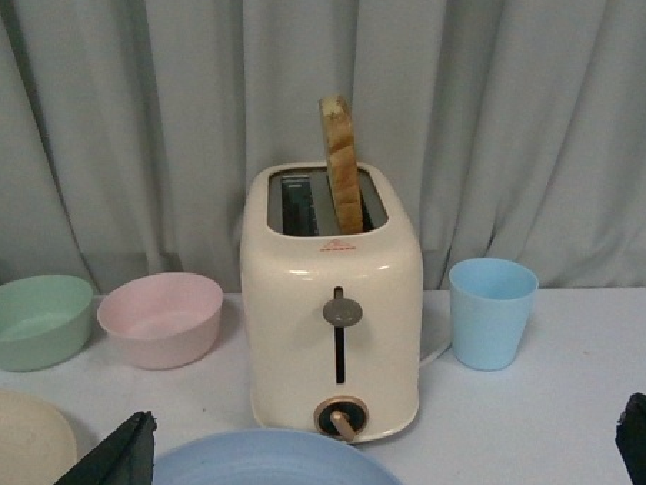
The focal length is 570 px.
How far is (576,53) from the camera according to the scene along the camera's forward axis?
0.48 m

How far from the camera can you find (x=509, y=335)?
1.606 feet

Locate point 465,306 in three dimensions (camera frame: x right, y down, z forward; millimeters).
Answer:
(122, 56, 489)

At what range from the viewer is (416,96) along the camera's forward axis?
0.49 metres

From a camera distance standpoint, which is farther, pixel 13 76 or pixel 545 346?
pixel 545 346

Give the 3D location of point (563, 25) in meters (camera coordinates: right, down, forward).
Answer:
(0.194, -0.174, 0.472)

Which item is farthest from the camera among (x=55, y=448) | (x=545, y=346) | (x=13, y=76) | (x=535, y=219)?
(x=535, y=219)

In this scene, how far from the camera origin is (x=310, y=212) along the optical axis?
46.4 cm

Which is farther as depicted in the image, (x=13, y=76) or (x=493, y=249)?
(x=493, y=249)

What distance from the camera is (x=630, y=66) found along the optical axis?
504 mm

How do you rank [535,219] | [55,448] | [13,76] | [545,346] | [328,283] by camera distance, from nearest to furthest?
[328,283]
[55,448]
[13,76]
[545,346]
[535,219]

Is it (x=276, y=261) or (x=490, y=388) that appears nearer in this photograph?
(x=276, y=261)

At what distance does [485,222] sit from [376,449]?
26.2 cm

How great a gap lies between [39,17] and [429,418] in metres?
0.46

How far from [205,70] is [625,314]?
0.48 meters

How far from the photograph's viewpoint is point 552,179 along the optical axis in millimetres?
555

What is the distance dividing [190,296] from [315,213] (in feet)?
0.68

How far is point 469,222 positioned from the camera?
57.2 centimetres

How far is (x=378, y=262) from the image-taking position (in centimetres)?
36.7

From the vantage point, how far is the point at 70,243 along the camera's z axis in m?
0.59

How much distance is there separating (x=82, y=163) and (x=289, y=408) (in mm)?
320

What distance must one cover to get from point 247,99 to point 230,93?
0.070 ft

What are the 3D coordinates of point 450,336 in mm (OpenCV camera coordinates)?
(120, 89, 532)
